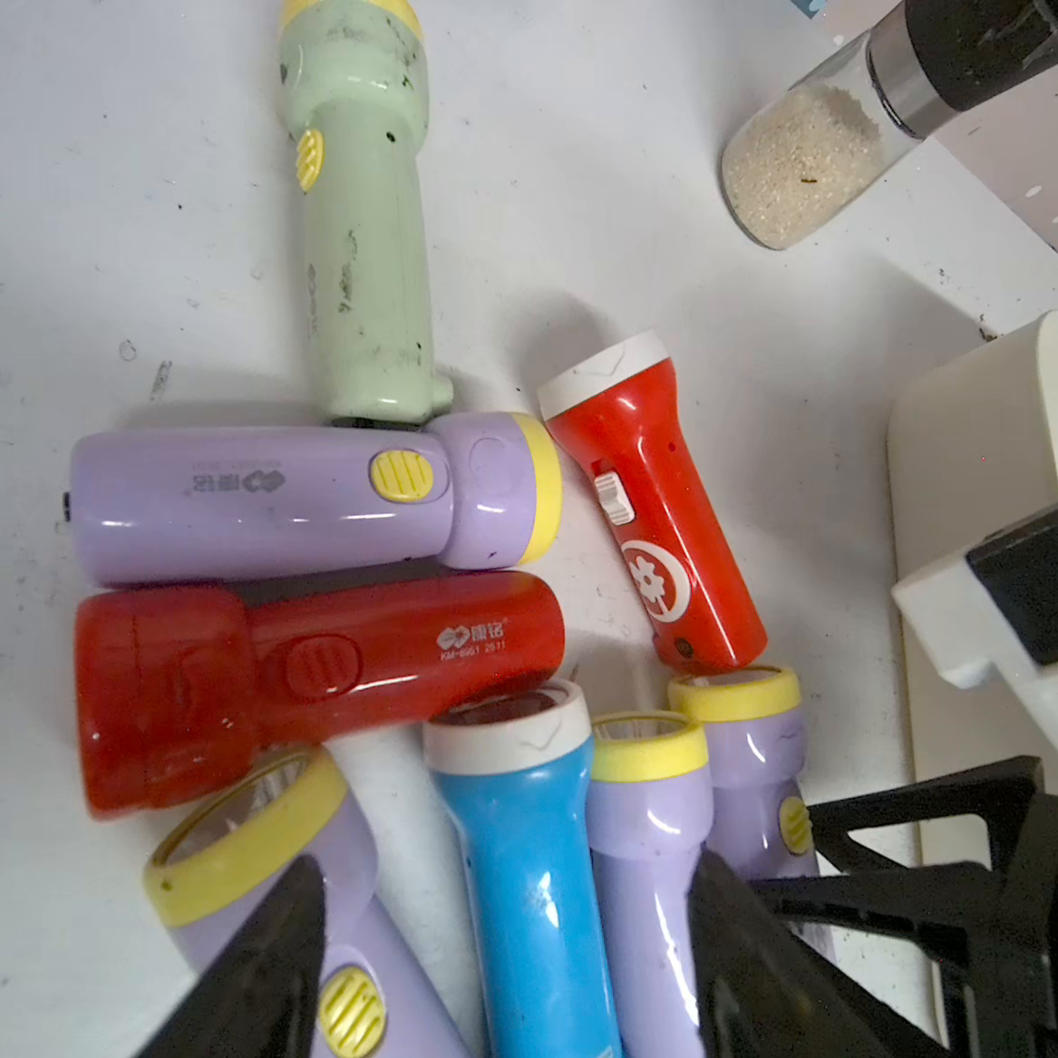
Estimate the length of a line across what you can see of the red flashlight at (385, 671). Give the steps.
Real size ~ 11.7 cm
Edge pixels: (78, 708), (563, 651)
Size in pixels = sqrt((563 - 78)**2 + (708 - 651)**2) = 488 px
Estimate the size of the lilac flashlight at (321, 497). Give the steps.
Real size ~ 11.8 cm
Edge pixels: (66, 509), (560, 487)
Size in pixels = sqrt((560 - 66)**2 + (509 - 487)**2) = 494 px
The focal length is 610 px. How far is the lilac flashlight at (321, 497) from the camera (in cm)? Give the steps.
Depth = focal length * real size / size in pixels = 610 * 11.8 / 494 = 14.6 cm
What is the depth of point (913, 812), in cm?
21.5
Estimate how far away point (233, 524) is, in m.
0.140
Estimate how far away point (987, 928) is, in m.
0.139
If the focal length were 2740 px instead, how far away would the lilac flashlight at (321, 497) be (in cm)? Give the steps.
Depth = focal length * real size / size in pixels = 2740 * 11.8 / 494 = 65.4 cm
